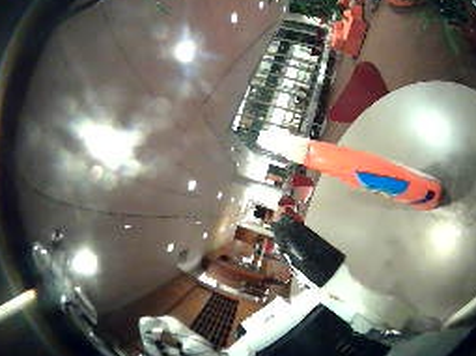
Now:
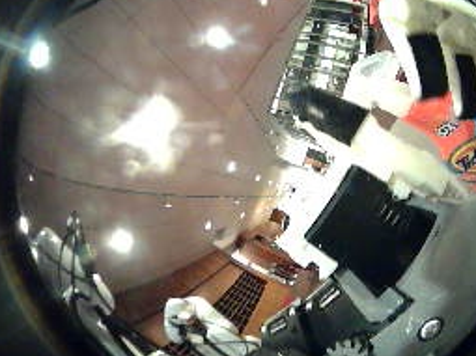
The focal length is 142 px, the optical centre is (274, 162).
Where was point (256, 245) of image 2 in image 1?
[223, 265]
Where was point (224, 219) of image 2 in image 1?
[188, 239]
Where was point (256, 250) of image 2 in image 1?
[223, 271]
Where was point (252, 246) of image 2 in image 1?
[219, 267]
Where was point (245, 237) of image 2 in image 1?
[210, 258]
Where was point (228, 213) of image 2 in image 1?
[193, 233]
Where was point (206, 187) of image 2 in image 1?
[167, 207]
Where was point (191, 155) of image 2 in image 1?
[151, 173]
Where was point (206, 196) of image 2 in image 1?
[167, 216]
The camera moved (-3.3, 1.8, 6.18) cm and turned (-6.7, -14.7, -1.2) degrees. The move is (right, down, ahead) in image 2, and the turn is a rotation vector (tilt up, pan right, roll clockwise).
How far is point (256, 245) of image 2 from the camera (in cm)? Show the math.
Match in image 1: (223, 265)
Lens distortion: too large to triangulate
Estimated depth ≈ 515.9 cm
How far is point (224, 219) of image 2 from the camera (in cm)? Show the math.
Match in image 1: (188, 239)
Lens distortion: too large to triangulate
Estimated depth ≈ 401.7 cm
